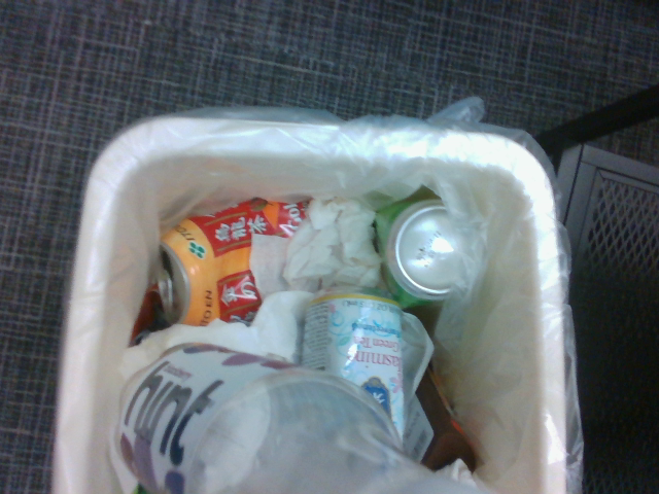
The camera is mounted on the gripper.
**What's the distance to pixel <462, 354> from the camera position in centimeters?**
The depth is 36.8 cm.

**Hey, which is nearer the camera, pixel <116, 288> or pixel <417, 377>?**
That's pixel <116, 288>.

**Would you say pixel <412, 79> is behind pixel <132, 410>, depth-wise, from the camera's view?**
Yes

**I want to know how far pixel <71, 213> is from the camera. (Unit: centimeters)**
The depth is 66.6 cm.

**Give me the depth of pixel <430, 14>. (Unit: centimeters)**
I'd estimate 74.0 cm.

